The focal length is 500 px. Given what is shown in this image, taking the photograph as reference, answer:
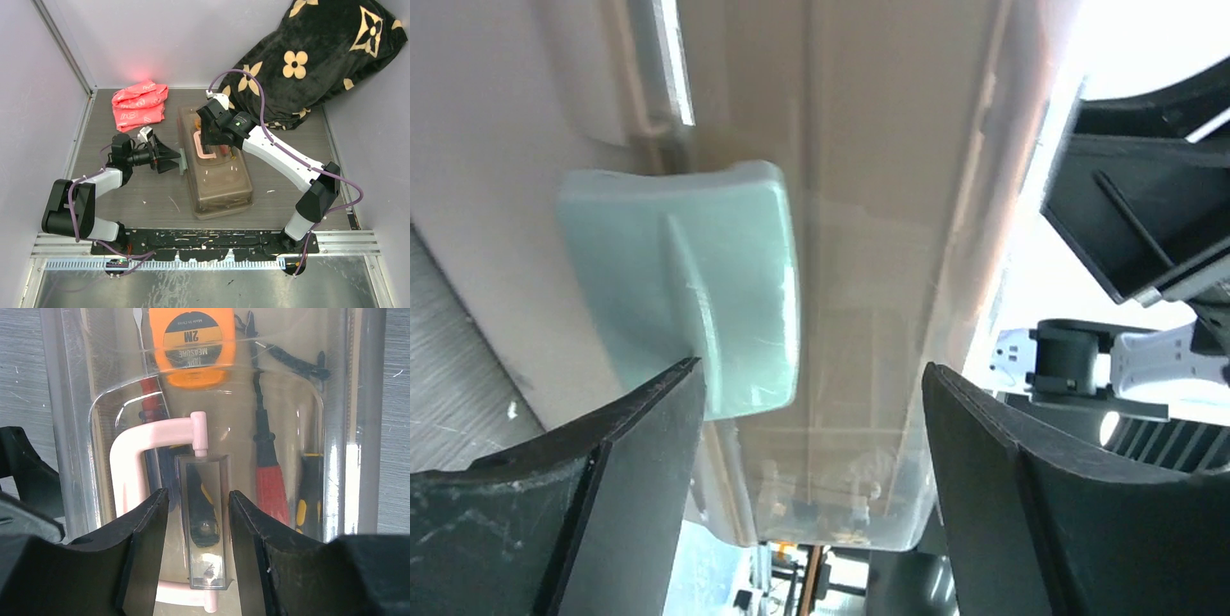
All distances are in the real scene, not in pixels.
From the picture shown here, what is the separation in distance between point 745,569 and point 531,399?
27.16 inches

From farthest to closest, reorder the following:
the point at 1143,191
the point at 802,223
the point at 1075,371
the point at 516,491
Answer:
the point at 1075,371 → the point at 1143,191 → the point at 802,223 → the point at 516,491

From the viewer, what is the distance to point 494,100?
5.21 inches

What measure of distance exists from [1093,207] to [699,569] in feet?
1.891

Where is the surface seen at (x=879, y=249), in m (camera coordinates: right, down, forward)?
(0.018, -0.018, 0.152)

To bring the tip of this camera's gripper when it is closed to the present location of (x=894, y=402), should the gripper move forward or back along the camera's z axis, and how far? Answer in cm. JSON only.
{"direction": "forward", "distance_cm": 4.7}

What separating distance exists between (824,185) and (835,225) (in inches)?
0.53

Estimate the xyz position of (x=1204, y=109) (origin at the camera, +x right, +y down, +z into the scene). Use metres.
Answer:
(0.164, -0.086, 0.213)

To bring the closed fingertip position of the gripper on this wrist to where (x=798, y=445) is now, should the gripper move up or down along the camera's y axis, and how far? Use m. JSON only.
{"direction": "down", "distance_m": 0.043}

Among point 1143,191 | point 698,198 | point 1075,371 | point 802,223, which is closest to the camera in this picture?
point 698,198

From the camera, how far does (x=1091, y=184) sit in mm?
187

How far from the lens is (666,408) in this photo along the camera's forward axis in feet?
0.361

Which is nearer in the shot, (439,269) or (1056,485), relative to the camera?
(1056,485)

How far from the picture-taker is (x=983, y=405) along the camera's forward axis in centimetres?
10.6

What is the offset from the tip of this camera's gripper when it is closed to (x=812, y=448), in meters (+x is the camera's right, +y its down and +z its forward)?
(-0.001, 0.044, 0.072)

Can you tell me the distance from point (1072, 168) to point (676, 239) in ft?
0.483

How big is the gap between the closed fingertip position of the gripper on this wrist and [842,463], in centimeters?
9.6

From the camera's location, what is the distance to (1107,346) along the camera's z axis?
0.520 metres

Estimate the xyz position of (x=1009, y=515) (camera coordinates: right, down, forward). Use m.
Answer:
(0.031, 0.033, 0.081)

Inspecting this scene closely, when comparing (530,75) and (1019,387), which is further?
(1019,387)

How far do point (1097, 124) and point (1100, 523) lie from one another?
0.698ft

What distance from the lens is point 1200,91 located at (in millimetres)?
211

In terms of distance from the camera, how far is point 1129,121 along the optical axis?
21.7cm

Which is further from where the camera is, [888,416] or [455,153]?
[888,416]

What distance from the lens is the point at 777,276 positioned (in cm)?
13.5

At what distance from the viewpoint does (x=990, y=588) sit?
9.1 centimetres
